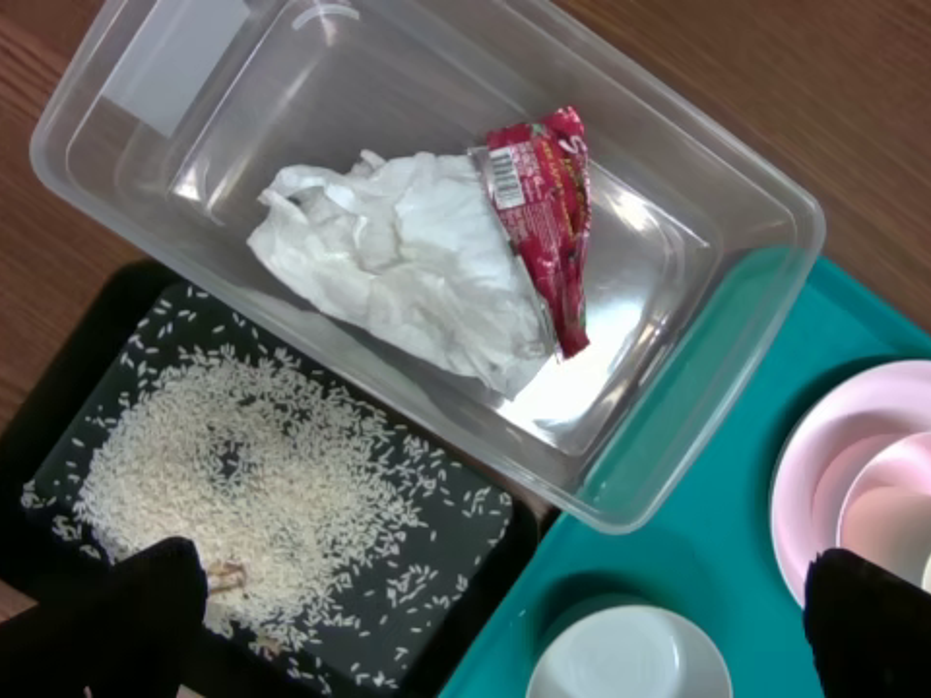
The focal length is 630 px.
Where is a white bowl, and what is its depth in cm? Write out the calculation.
Position in the image: (633, 652)
Edges: (544, 651), (718, 651)
Span in the image = 718 − 544 = 174 px
Physical span ≈ 10.5 cm
Distance from the camera = focal length × physical span / span in the image = 630 × 10.5 / 174 = 38.0 cm
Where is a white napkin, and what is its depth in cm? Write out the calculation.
Position in the image: (379, 239)
Edges: (275, 179), (533, 299)
Span in the image = √((533 − 275)² + (299 − 179)²) = 285 px
Physical span ≈ 15.1 cm
Distance from the camera = focal length × physical span / span in the image = 630 × 15.1 / 285 = 33.4 cm
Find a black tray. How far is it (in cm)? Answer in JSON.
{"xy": [8, 543], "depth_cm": 35.6}
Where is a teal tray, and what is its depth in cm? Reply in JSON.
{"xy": [693, 561], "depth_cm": 40.2}
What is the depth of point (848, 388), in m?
0.389
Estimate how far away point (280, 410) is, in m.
0.372
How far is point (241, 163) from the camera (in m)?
0.364
